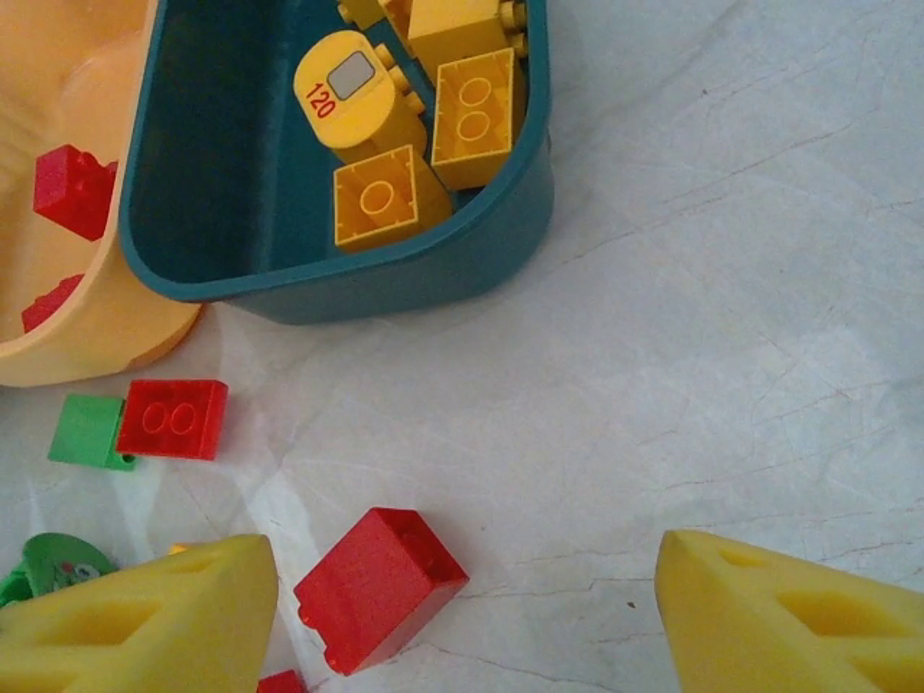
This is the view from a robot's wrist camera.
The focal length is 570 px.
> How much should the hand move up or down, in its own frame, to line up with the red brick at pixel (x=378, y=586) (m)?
down 0.066 m
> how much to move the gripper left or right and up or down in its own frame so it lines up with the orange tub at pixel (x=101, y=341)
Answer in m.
left 0.148 m, down 0.027 m
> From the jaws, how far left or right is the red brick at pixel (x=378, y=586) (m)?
left 0.024 m
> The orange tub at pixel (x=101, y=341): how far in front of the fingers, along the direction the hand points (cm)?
14.0 cm
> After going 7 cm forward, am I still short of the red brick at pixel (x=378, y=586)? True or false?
false
